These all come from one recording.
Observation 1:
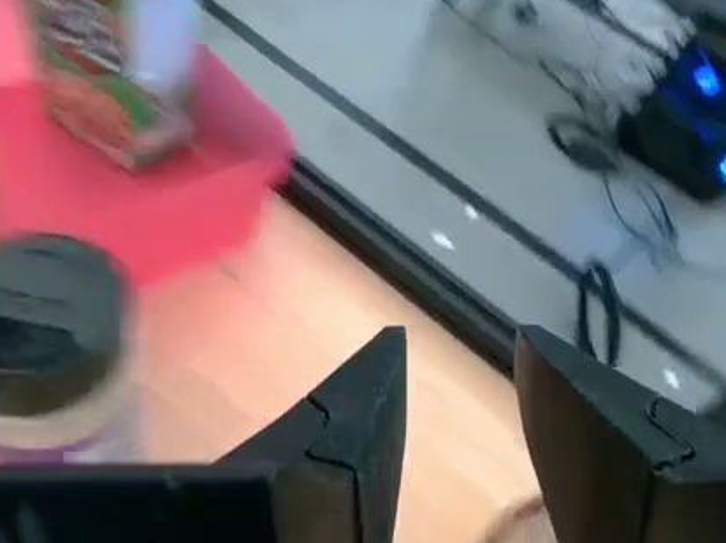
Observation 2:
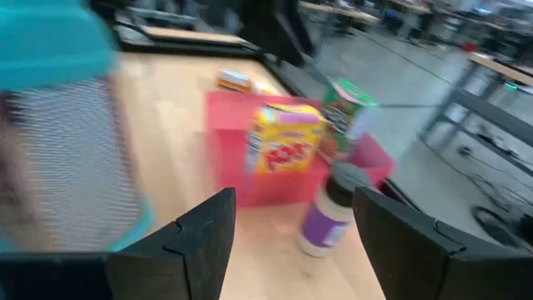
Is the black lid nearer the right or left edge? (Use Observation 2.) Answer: right
